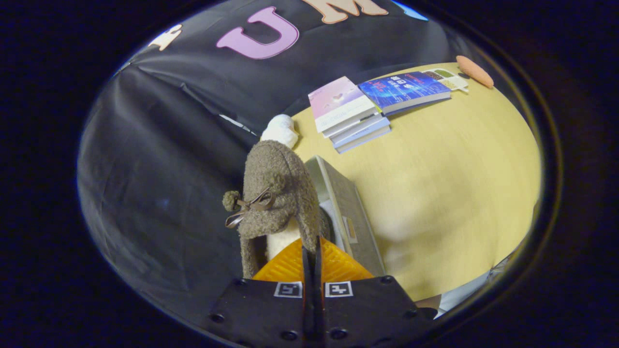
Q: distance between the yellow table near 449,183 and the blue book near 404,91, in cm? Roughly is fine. It comes to 31 cm.
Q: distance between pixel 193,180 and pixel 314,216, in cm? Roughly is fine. It comes to 60 cm.
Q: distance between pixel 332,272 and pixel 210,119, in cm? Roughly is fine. It comes to 84 cm.
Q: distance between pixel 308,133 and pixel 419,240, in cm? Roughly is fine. It comes to 51 cm.
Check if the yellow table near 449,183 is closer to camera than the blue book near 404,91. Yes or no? Yes.
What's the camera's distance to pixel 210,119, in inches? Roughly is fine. Depth: 24 in.
